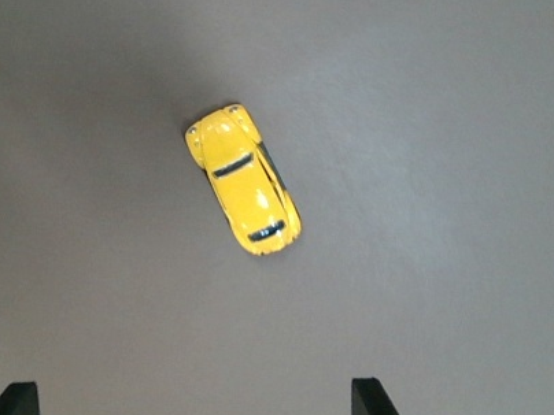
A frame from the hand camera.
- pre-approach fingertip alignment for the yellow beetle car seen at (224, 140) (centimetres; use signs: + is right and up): (0.7, 7.3)
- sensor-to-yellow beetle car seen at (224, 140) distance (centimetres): 33.9
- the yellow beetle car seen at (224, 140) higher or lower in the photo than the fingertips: higher
